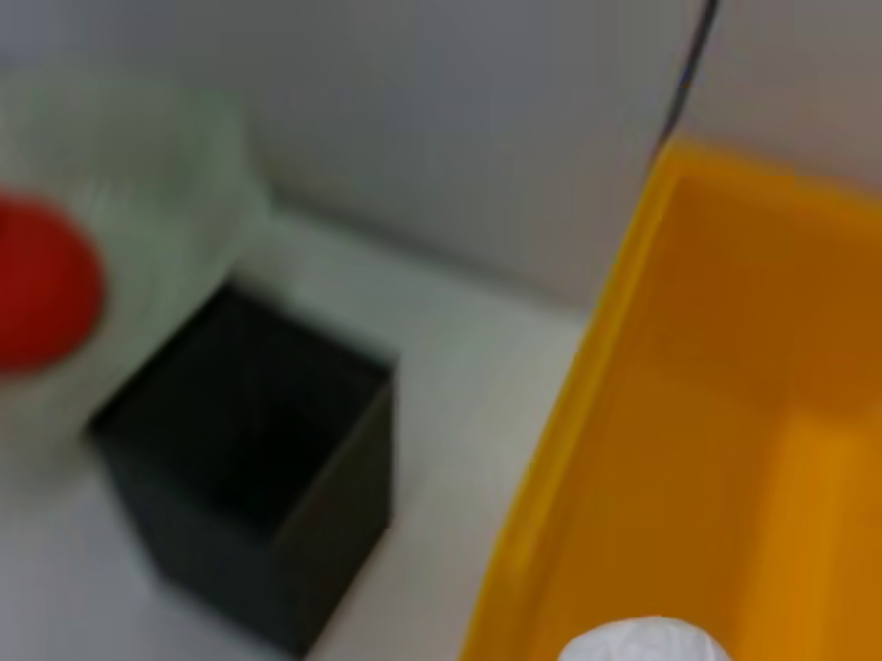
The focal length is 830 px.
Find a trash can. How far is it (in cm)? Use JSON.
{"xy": [718, 413], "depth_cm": 39.3}
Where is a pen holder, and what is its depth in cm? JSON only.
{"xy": [255, 482], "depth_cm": 35.6}
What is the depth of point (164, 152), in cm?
45.0
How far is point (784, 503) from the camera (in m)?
0.367
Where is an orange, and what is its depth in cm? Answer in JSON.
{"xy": [43, 284], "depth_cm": 37.1}
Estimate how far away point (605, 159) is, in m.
0.374
